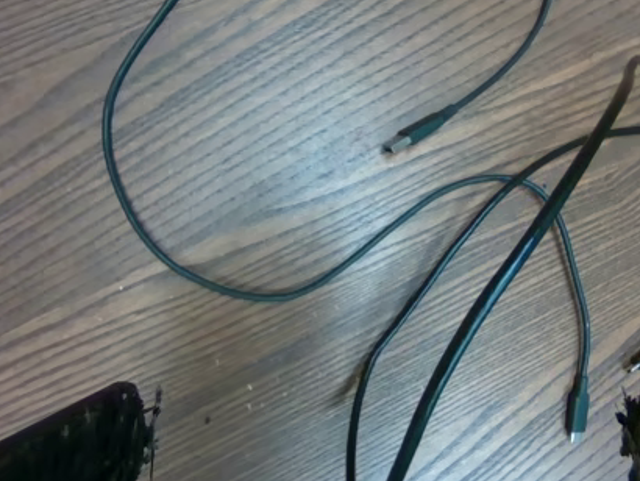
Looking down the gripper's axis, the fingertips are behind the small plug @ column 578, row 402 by 163 mm.
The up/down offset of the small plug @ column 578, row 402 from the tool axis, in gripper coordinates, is 157 mm down.
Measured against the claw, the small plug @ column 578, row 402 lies right.
